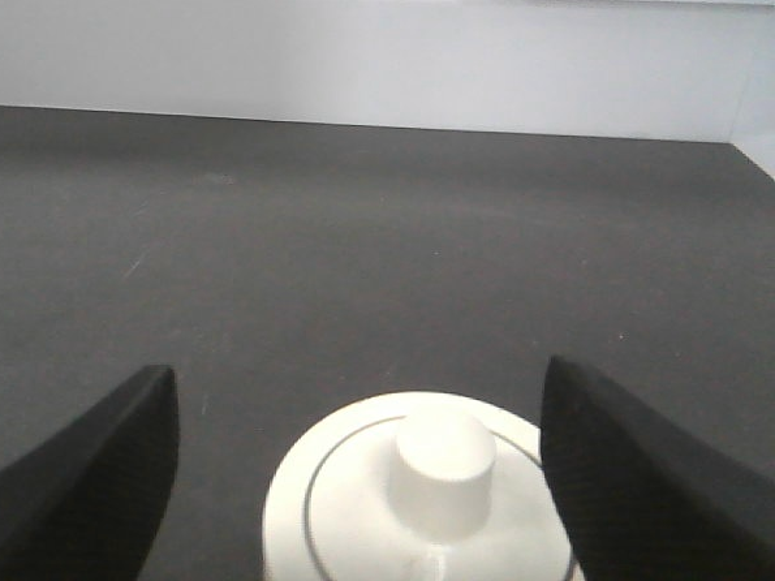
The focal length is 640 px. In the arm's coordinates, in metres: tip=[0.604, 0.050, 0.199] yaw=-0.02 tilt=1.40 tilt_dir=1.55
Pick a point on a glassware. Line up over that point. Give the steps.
Glassware: pixel (423, 504)
Spot straight below the gripper: (349, 548)
Gap right in the picture ≈ 0.015 m
Gap up in the picture ≈ 0.003 m
Picture right, in the arm's axes = (cos(yaw), sin(yaw)) = (cos(-0.02), sin(-0.02)) = (1.000, -0.020)
Picture up, in the arm's axes = (-sin(yaw), cos(yaw)) = (0.020, 1.000)
Move = gap right · picture right + gap up · picture up = 0.015 · (1.000, -0.020) + 0.003 · (0.020, 1.000) = (0.015, 0.003) m
New position = tip + move = (0.604, 0.050) + (0.015, 0.003) = (0.619, 0.053) m
Length of the move = √(0.015² + 0.003²) = 0.015 m
Lined up before moving (within 0.02 m)? 0.015 < 0.02, so yes
